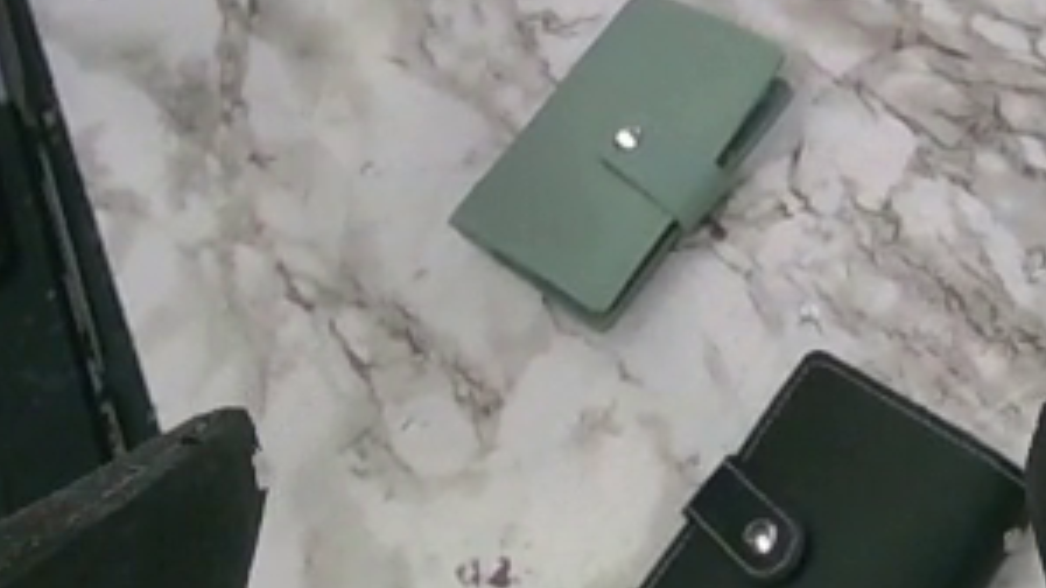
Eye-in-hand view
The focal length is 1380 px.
1. Which image half, left or right, should the arm drop a lid in so it is on the other side from the black snap wallet?
left
2. Suppose the black snap wallet gets nudged to the right in the picture; would it end up more centred?
no
